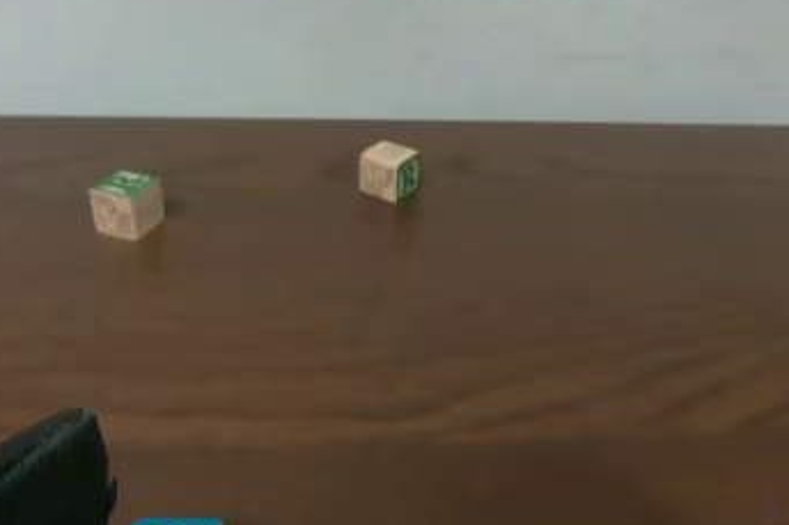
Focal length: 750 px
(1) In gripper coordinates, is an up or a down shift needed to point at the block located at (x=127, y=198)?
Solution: down
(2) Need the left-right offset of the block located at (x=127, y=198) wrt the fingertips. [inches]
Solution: 7.6 inches left
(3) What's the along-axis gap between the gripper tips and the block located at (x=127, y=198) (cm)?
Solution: approx. 31.9 centimetres
